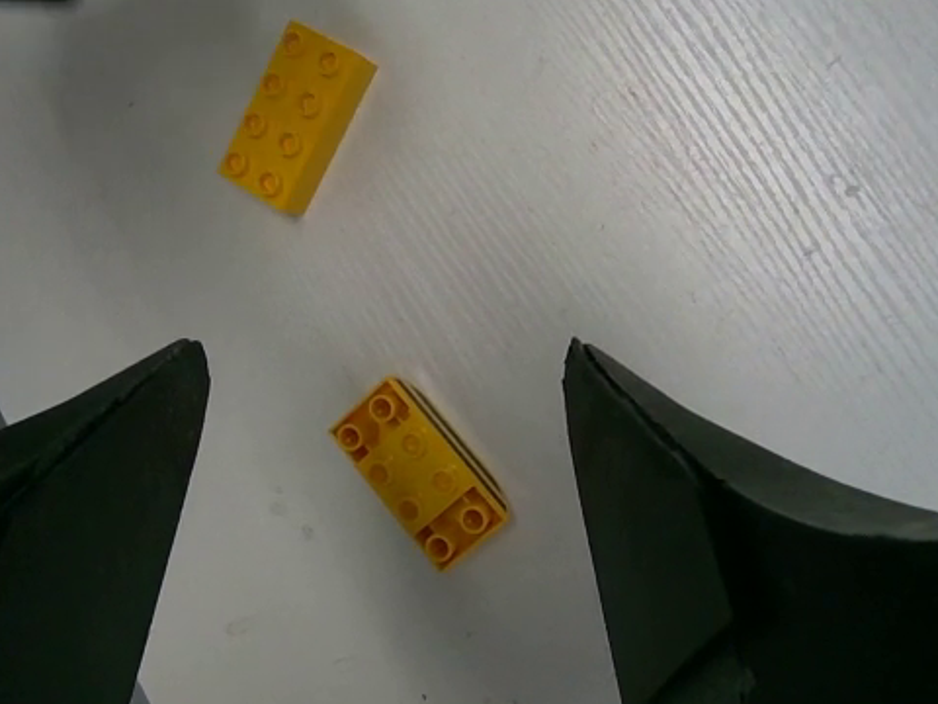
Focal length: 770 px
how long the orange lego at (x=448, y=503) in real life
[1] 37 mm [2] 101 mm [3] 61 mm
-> 3
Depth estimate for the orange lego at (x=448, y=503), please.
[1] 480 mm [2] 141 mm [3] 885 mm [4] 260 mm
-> 4
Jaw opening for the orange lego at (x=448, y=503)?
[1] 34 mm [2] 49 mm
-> 1
